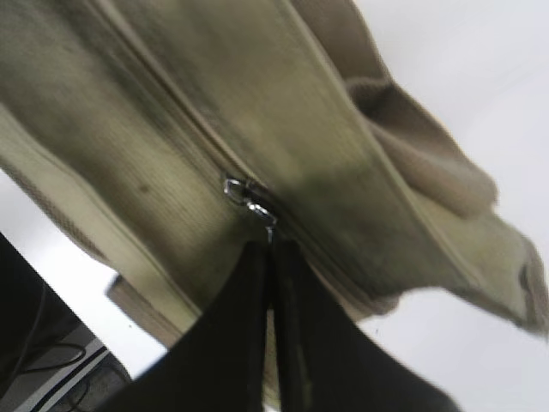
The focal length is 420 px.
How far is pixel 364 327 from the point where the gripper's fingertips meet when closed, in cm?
23.1

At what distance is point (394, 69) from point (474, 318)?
0.664ft

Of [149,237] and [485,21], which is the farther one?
[485,21]

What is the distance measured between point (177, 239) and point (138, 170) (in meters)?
0.022

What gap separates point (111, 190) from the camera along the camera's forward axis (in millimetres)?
116

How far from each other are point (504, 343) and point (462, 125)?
0.179 m

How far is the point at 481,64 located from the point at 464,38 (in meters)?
0.023

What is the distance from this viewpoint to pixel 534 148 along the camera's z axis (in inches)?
12.47

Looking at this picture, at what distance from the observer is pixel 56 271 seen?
0.296m

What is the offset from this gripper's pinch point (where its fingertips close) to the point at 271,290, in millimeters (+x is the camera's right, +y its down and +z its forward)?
(0, 0, -12)

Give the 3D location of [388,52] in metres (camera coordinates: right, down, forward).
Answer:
(0.078, -0.096, 0.295)

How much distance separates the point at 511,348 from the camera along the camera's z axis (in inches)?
13.42

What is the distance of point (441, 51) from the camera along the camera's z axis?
11.75 inches

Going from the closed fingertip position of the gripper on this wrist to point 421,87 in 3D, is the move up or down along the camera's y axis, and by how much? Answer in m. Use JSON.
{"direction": "up", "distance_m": 0.099}

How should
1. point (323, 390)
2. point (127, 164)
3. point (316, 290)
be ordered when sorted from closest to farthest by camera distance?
point (323, 390), point (316, 290), point (127, 164)

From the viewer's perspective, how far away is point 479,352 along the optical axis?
1.110 ft

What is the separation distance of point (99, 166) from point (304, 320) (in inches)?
2.77

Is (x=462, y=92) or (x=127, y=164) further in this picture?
(x=462, y=92)

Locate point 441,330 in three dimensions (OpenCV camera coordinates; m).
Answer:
(0.129, 0.110, 0.332)

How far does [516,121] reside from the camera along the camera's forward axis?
0.312 metres

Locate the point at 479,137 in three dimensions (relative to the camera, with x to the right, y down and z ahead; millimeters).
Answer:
(149, -39, 311)

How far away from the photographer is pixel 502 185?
31.9 cm

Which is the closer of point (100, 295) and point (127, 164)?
point (127, 164)

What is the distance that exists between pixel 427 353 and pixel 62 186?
310mm

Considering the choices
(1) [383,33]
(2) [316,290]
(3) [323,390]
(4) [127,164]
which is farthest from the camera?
(1) [383,33]

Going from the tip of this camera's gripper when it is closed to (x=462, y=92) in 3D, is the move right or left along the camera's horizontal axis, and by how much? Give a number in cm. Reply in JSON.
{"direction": "right", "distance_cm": 13.5}

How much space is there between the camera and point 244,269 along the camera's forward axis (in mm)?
100
